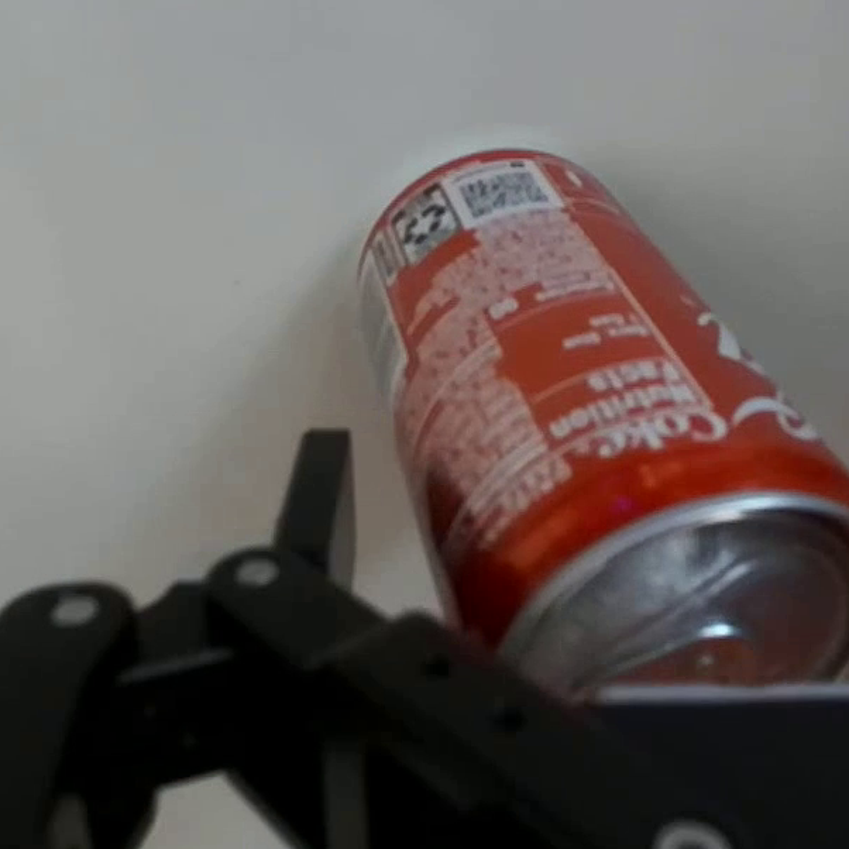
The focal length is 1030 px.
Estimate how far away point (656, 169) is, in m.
0.205
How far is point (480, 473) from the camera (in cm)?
13.2
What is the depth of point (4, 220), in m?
0.187
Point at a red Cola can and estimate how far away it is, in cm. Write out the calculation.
Pixel: (595, 375)
Opposite edges: (447, 603), (742, 349)
Size in pixels = √((742 − 447)² + (603 − 349)²) = 389 px
Physical size ≈ 5.3 cm
Distance from the camera = focal length × physical size ÷ size in pixels = 1030 × 5.3 ÷ 389 = 14.0 cm
